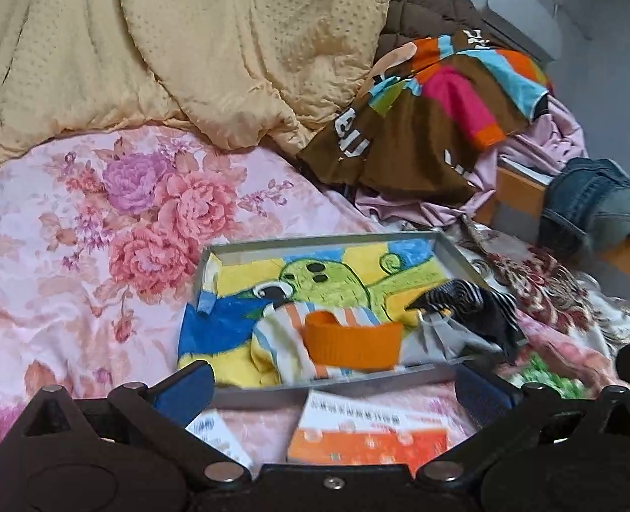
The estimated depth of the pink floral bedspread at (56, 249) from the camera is 44.1 centimetres.
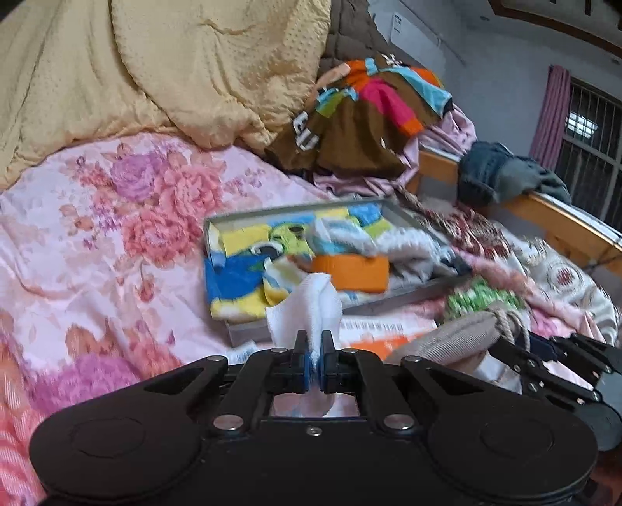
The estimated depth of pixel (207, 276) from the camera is 31.5 centimetres.
